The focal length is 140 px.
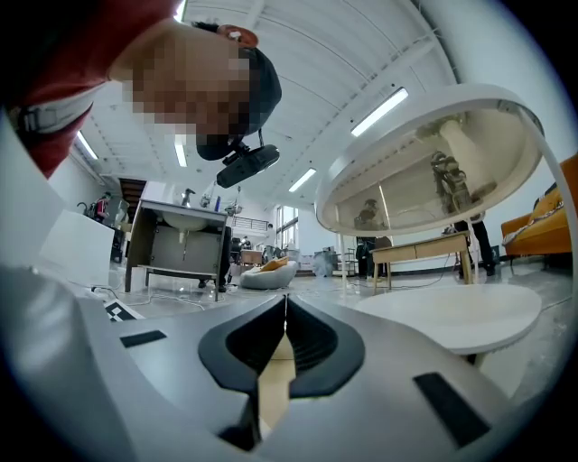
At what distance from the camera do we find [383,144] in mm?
112

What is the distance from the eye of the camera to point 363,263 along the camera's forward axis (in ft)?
9.36

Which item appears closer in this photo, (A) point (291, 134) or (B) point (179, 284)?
(B) point (179, 284)

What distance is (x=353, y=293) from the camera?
1.32 meters

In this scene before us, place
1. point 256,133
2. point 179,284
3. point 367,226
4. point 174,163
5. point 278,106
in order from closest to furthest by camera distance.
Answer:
point 367,226
point 179,284
point 278,106
point 256,133
point 174,163

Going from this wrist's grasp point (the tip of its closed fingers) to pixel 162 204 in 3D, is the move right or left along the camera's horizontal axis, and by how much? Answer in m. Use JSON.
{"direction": "left", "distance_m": 1.015}

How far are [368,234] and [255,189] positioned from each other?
4481 millimetres

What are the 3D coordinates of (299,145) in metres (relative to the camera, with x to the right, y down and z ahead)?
(0.243, -1.862, 2.732)

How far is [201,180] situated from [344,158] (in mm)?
4811

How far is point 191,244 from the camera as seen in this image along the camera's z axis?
1.29m

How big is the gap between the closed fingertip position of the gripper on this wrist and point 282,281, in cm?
183.7

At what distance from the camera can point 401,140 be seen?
0.331 ft

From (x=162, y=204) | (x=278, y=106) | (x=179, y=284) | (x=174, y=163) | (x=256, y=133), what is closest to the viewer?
(x=162, y=204)

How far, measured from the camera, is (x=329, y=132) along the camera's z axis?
7.638 feet

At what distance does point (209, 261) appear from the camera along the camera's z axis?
133.3 centimetres

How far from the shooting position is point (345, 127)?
7.174 ft

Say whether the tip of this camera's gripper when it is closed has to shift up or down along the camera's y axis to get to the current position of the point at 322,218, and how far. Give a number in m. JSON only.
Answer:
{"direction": "up", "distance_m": 0.080}

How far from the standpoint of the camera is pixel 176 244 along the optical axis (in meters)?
1.21

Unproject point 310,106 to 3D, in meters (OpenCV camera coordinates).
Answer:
(0.373, -2.121, 1.843)

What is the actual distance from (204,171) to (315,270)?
4.57 metres

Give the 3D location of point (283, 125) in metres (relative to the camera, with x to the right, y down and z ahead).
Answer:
(-0.102, -2.011, 2.261)

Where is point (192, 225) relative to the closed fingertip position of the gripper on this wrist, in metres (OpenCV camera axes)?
(-0.854, -0.094, 0.976)

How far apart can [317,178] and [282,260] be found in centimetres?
289.8

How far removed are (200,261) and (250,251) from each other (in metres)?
2.56

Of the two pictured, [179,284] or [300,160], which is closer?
[179,284]

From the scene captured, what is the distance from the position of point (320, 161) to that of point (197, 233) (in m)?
3.10

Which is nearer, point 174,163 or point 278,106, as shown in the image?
point 278,106
